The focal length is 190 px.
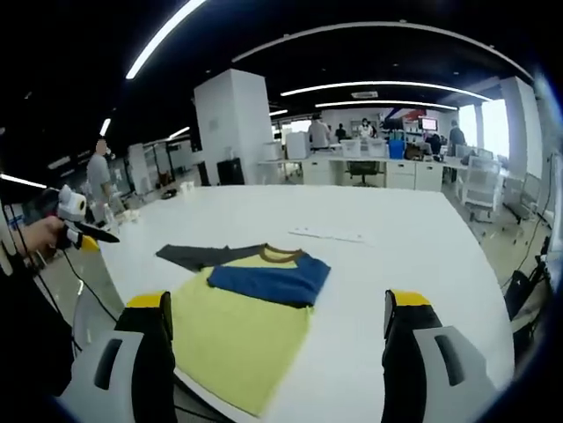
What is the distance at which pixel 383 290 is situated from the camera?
0.346 metres

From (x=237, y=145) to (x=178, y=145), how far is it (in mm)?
4290

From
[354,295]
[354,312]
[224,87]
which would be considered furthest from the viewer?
[224,87]

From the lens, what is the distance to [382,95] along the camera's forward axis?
465.0 centimetres

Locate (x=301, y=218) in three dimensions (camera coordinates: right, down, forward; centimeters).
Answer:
(9.7, 2.5, 77.5)

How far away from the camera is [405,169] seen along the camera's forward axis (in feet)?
5.989

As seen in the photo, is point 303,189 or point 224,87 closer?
point 303,189

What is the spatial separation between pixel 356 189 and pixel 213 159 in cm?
294.5

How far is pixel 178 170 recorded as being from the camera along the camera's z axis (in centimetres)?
584.9

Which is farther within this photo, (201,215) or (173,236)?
(201,215)

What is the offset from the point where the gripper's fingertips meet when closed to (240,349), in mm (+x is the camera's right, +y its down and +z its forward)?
(-81, 199, 145)

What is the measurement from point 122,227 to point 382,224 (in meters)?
1.583

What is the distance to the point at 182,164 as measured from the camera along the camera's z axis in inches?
232.51

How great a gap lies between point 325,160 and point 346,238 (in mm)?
2008

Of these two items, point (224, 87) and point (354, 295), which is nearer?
point (354, 295)

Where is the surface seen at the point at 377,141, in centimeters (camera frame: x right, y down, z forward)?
(129.3, -91.3, 204.1)

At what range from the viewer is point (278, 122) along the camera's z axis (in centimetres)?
585.7

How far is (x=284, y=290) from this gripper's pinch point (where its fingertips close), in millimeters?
303

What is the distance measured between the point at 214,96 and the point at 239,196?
2635 mm

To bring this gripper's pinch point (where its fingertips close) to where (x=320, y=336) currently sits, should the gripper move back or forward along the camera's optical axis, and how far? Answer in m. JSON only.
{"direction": "forward", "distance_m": 0.154}

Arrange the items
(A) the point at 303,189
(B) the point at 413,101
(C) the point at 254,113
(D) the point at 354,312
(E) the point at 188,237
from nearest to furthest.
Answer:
(D) the point at 354,312, (E) the point at 188,237, (A) the point at 303,189, (C) the point at 254,113, (B) the point at 413,101

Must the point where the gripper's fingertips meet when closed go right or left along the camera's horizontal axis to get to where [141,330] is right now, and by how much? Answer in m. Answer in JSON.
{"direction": "left", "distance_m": 0.076}

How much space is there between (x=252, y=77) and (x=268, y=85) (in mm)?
1513

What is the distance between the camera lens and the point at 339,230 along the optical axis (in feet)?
2.064

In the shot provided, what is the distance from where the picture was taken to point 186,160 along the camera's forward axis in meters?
5.919

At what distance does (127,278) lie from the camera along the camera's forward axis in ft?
1.585

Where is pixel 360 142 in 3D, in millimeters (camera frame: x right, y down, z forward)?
(1064, -901, 2127)
